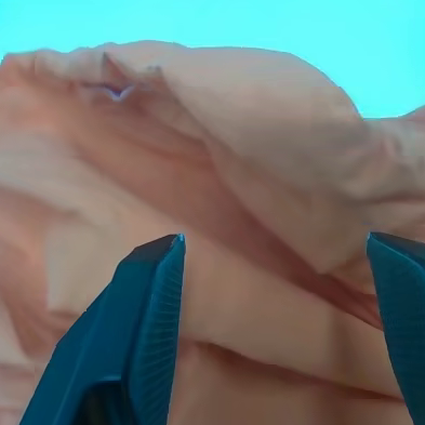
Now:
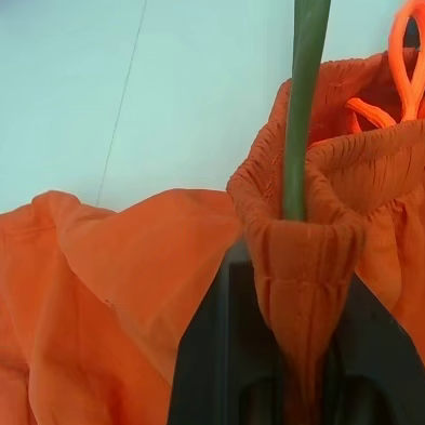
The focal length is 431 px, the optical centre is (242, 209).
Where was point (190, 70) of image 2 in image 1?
[266, 19]
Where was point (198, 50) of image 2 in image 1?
[282, 6]
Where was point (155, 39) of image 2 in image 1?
out of view
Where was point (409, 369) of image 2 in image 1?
on the gripper
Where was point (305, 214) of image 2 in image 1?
moved
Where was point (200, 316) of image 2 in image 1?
on the gripper
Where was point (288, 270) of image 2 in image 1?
moved
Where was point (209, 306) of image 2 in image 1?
on the gripper
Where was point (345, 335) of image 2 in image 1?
on the gripper
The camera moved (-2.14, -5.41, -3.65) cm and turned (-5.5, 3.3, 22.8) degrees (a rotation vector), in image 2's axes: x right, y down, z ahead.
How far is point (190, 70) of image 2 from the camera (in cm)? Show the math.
Same point in image 1: (266, 19)
Lens distortion: small
With the camera's turn undone = (266, 19) rotated by (5.5, -3.3, -22.8) degrees = (155, -22)
Disparity in y = -22 - 70 = -92 px
Pixels from centre = -22 - 209 = -231 px
Depth = (focal length * move down - pixels from centre * move ahead) / disparity = (431 * (-5.41) - (-231) * (-3.65)) / (-92) = (-2331.71 - 843.15) / (-92) = -3174.86 / (-92) = 34.5 cm
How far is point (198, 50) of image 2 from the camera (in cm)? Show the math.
Same point in image 1: (282, 6)
Lens distortion: small
With the camera's turn undone = (282, 6) rotated by (5.5, -3.3, -22.8) degrees = (165, -41)
Disparity in y = -41 - 50 = -91 px
Pixels from centre = -41 - 209 = -250 px
Depth = (focal length * move down - pixels from centre * move ahead) / disparity = (431 * (-5.41) - (-250) * (-3.65)) / (-91) = (-2331.71 - 912.5) / (-91) = -3244.21 / (-91) = 35.7 cm
